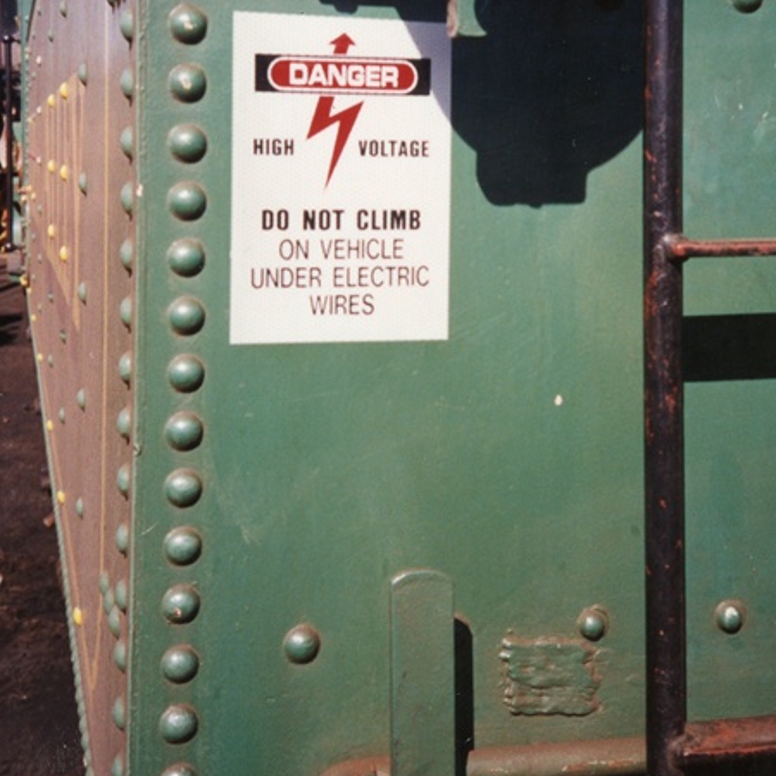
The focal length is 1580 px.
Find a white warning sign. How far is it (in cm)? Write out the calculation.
Position in the image: (340, 178)
Edge pixels: (340, 19), (340, 340)
Apparent span = 340 - 19 = 321 px
Physical span ~ 22.0 cm
Distance = focal length * physical span / apparent span = 1580 * 22.0 / 321 = 108.3 cm
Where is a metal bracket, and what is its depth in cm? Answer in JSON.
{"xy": [423, 721], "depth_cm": 105.7}
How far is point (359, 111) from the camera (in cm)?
108.1
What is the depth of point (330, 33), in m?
1.07
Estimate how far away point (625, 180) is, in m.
1.12
